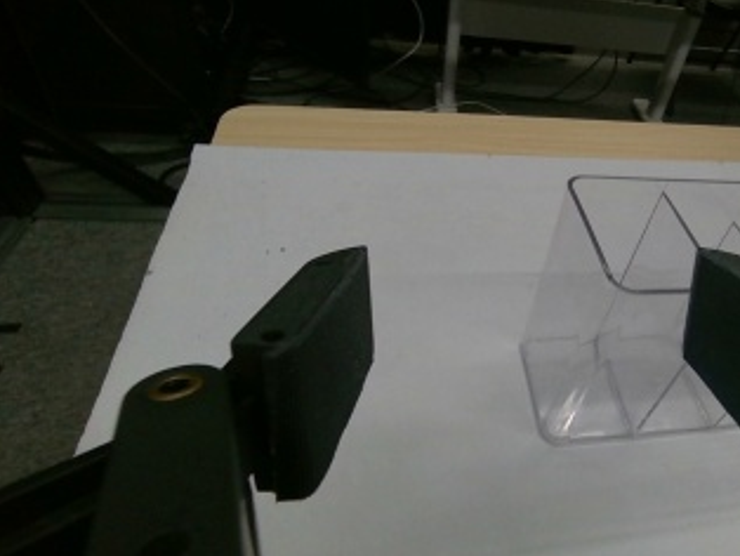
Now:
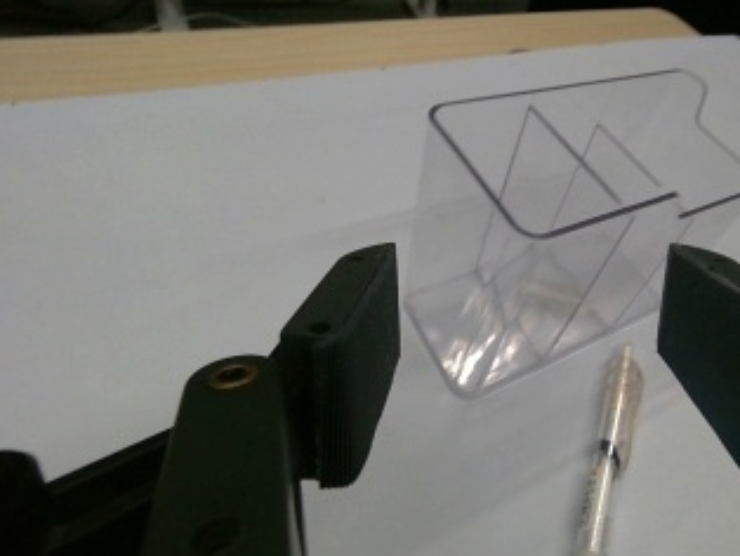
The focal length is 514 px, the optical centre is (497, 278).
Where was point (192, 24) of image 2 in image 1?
[459, 109]
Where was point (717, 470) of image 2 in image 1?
out of view
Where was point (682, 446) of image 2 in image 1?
out of view
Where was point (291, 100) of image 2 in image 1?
[657, 176]
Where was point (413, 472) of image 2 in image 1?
out of view
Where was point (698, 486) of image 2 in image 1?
out of view
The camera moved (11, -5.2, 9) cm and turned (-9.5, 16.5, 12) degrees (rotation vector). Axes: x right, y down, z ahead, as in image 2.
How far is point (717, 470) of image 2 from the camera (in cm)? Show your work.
Match in image 1: out of view, so can't triangulate
Depth by eye ≈ 21.9 cm
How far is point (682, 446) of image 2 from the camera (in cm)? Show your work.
Match in image 1: out of view, so can't triangulate
Depth by eye ≈ 22.2 cm
